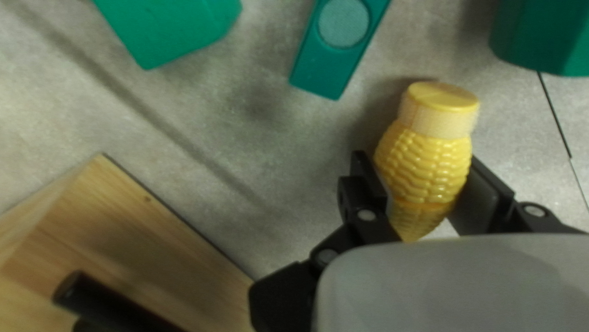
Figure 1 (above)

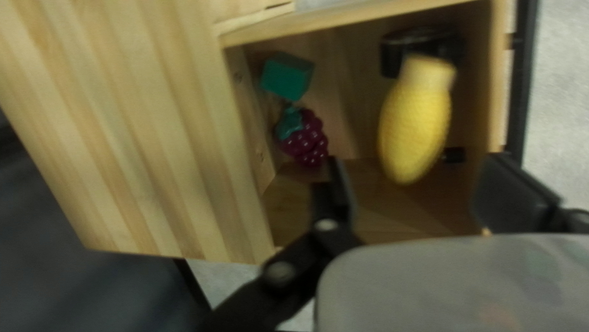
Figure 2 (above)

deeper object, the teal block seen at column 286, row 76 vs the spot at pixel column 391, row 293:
teal block seen at column 286, row 76
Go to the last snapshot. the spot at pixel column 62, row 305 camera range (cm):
48.0
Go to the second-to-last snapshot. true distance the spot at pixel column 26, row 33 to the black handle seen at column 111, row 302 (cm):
11.6
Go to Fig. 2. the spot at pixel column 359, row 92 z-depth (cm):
31.4
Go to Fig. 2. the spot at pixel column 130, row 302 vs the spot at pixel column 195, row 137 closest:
spot at pixel column 195, row 137
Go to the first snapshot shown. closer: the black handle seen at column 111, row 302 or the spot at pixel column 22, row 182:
black handle seen at column 111, row 302
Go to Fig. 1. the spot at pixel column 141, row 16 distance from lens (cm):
9.6
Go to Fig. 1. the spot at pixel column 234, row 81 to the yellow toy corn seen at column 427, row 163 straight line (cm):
8.6
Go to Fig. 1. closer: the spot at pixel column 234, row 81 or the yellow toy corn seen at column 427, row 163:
yellow toy corn seen at column 427, row 163
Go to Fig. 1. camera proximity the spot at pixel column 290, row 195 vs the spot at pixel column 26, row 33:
spot at pixel column 26, row 33
